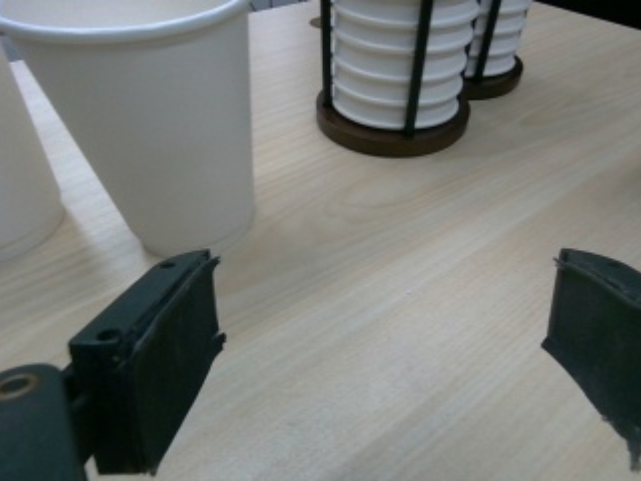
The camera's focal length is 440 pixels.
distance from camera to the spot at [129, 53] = 13.6 centimeters
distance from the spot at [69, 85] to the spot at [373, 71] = 15.9 centimeters
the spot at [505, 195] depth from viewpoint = 24.3 centimeters
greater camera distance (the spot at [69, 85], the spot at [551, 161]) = The spot at [551, 161]
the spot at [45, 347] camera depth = 17.9 centimeters
